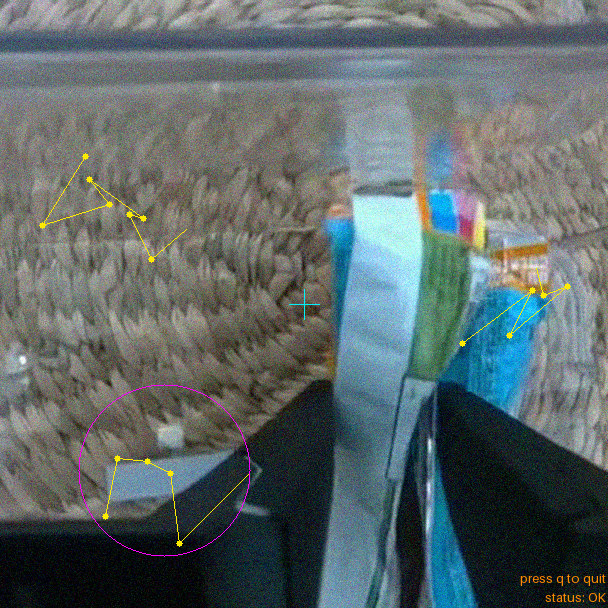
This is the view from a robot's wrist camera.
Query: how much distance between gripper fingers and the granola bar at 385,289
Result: 0.025 meters
